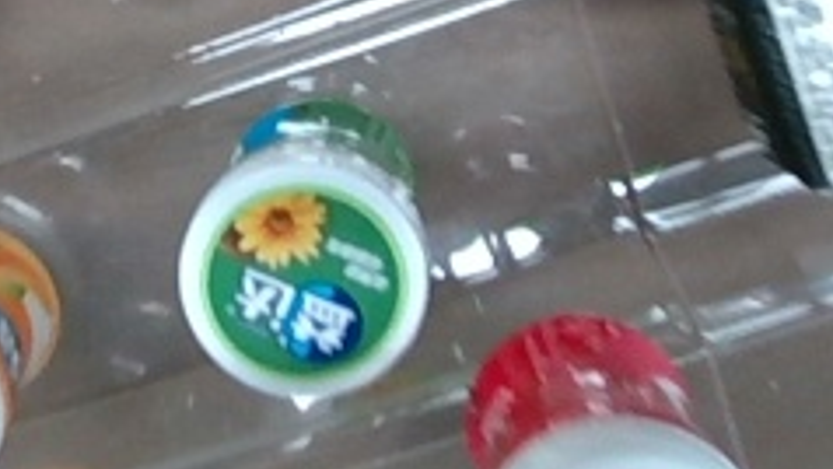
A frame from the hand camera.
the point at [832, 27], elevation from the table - 141 millimeters.
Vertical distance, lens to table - 452 millimeters.
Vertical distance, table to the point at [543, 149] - 0 millimeters.
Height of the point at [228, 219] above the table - 168 millimeters.
